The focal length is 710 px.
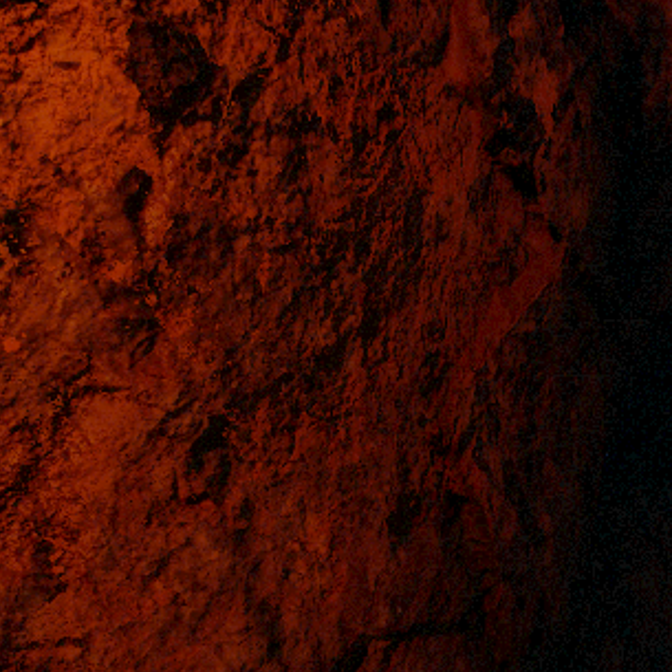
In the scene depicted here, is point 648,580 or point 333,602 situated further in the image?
point 648,580

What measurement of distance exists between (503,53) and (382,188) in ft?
2.18

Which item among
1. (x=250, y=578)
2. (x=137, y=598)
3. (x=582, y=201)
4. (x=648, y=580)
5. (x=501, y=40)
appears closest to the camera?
(x=137, y=598)

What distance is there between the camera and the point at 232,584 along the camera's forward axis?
1416 millimetres

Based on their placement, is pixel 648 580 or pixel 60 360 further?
pixel 648 580

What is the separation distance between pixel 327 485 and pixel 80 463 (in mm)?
518

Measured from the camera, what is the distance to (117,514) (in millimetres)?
1381

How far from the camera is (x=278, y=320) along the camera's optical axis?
1.61 meters

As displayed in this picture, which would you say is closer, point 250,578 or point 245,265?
point 250,578

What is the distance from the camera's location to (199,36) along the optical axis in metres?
1.58

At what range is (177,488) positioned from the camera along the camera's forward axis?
1444 mm

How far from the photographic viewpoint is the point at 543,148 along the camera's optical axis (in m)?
2.21

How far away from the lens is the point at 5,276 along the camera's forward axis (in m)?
1.35

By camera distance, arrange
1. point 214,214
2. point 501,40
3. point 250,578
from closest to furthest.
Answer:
point 250,578
point 214,214
point 501,40

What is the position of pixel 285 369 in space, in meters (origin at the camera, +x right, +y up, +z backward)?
(-0.10, -0.09, -1.61)

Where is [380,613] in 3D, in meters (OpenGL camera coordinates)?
(0.11, -0.66, -1.59)

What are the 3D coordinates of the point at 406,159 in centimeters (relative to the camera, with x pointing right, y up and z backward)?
(20, 43, -190)

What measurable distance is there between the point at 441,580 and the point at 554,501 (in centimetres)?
61

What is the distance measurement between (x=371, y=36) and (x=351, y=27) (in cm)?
6

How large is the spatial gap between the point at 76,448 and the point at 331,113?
3.06 feet

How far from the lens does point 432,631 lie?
1662mm

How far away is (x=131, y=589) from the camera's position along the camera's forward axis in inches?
52.2

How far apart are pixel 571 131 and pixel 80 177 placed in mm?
1541
